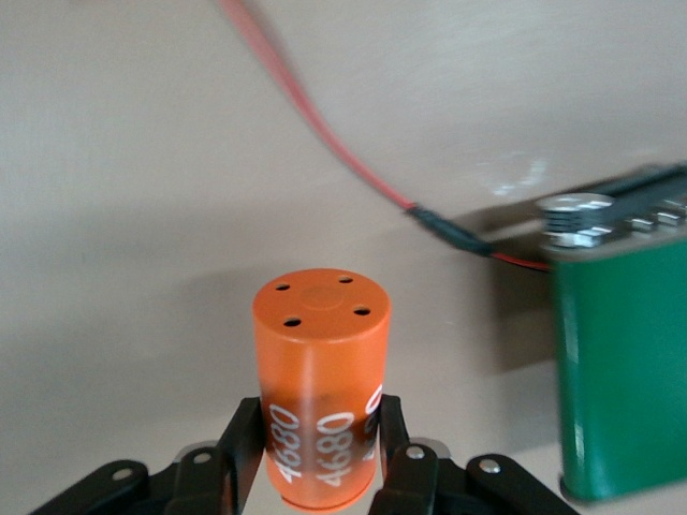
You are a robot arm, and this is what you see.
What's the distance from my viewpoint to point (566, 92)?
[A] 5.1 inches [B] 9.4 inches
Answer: [B] 9.4 inches
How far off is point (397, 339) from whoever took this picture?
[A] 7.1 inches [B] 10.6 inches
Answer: [B] 10.6 inches
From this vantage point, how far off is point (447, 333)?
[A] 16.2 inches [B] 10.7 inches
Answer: [B] 10.7 inches
